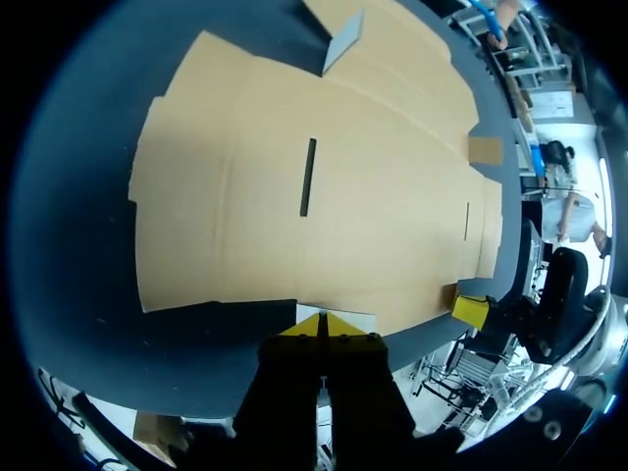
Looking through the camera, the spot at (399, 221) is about 146 millimeters away.
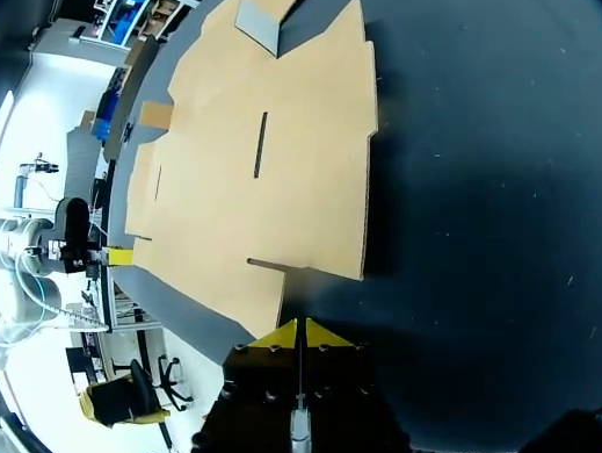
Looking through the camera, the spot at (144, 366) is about 2489 millimeters away.
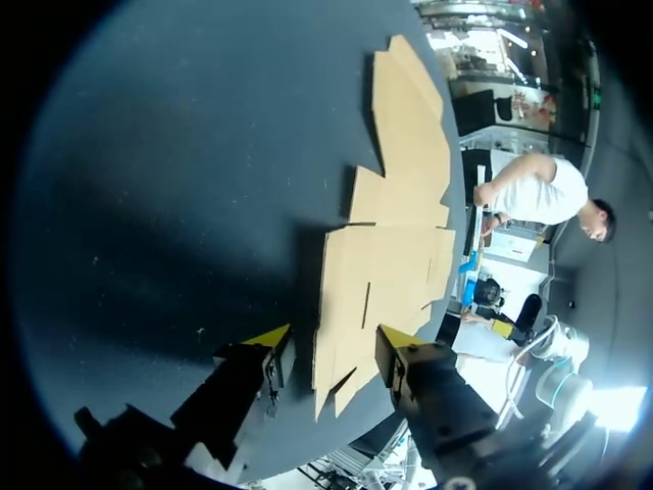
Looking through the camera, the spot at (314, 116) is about 100 millimeters away.
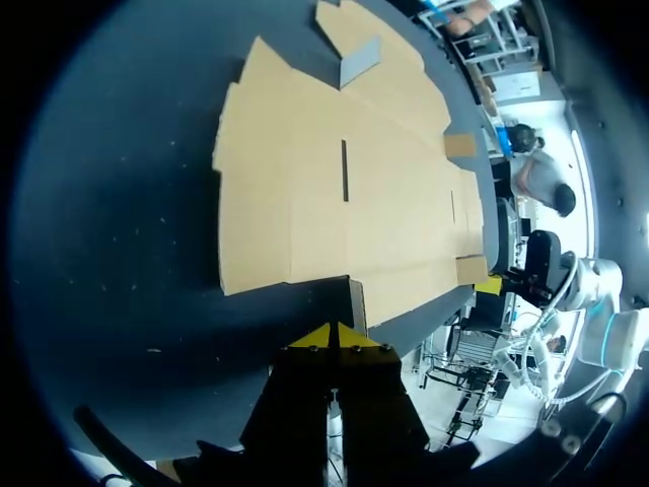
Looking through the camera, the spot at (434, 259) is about 217 millimeters away.
